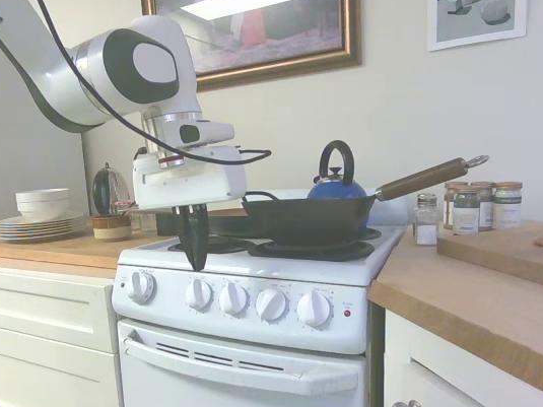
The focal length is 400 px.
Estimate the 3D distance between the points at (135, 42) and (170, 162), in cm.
16.0
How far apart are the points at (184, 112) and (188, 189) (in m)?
0.104
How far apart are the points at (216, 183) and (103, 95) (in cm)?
17.0
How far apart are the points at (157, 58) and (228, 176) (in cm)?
16.4
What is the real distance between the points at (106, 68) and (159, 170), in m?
0.179
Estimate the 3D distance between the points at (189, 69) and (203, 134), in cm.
10.8
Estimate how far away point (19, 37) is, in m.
0.466
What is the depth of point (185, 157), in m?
0.542
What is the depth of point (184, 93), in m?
0.541
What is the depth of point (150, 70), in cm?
46.7
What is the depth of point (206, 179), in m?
0.535
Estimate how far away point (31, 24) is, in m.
0.478
